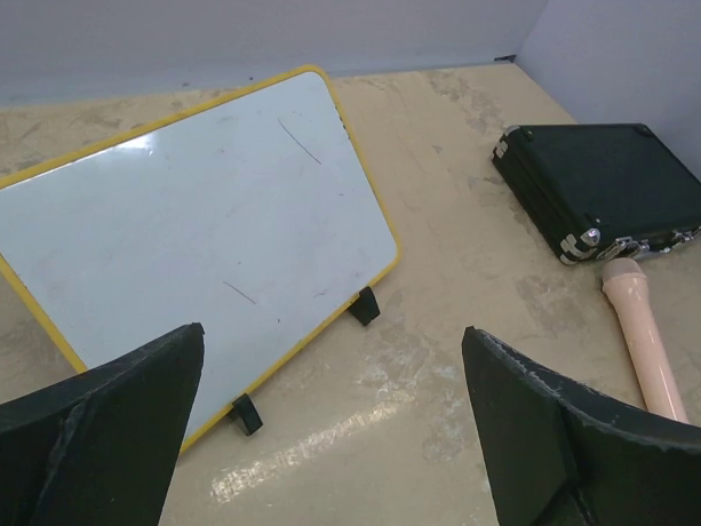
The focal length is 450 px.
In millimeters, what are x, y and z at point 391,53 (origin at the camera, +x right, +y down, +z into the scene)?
(69, -353, 746)

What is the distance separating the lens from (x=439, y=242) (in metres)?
0.53

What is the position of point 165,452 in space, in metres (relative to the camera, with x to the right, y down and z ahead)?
(-0.049, 0.050, 0.118)

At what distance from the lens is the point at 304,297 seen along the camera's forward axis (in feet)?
1.28

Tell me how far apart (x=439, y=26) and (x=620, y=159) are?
367 mm

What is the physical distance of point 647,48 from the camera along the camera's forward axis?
0.70 meters

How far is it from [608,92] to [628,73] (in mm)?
41

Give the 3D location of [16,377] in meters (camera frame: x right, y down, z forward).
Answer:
(-0.253, 0.087, 0.337)

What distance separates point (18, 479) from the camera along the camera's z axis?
6.6cm

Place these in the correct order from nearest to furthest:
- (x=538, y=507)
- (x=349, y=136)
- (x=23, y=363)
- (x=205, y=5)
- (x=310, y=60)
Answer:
(x=538, y=507)
(x=23, y=363)
(x=349, y=136)
(x=205, y=5)
(x=310, y=60)

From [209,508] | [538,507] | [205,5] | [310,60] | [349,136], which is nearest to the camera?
[538,507]

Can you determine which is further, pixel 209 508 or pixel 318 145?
pixel 318 145

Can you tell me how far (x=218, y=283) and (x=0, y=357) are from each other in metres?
0.18

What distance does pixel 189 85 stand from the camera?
0.60 metres

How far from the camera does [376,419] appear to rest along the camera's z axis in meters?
0.39

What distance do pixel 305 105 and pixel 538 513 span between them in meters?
0.37

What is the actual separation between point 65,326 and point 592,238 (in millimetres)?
528

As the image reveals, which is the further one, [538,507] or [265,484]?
[265,484]

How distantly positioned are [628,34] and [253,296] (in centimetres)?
76.9

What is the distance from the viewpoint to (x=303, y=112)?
1.300 ft

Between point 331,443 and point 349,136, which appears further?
point 349,136

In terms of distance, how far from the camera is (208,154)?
339 mm

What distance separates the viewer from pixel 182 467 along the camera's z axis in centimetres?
33.0
